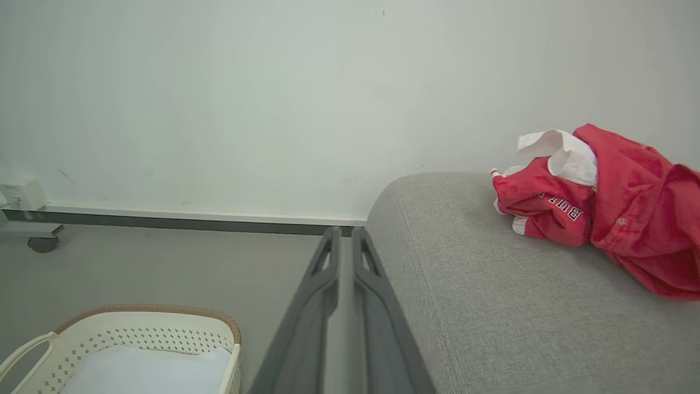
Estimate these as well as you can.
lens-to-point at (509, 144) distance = 68.9cm
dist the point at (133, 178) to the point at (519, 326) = 94.1cm
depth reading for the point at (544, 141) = 28.5cm
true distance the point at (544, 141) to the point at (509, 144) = 46.6cm
